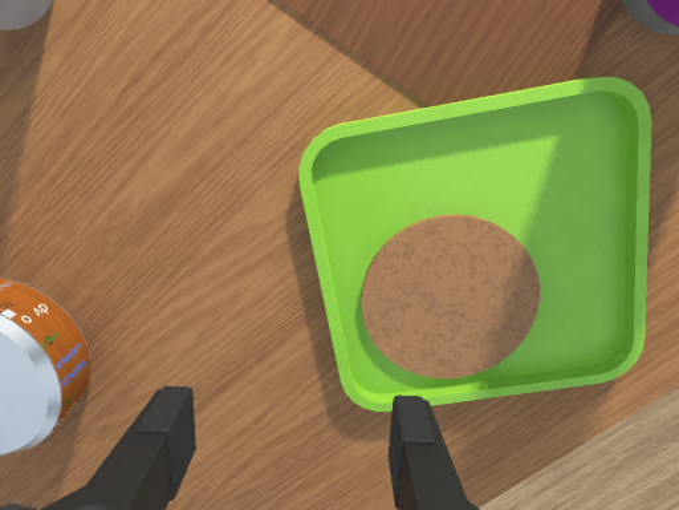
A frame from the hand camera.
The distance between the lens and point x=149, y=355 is 248 millimetres.
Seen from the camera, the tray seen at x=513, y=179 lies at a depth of 210 millimetres.
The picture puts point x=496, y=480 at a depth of 269 millimetres.
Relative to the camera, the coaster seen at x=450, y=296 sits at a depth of 225 millimetres.
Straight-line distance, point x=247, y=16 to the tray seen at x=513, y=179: 134 millimetres.
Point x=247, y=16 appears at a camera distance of 194 millimetres.
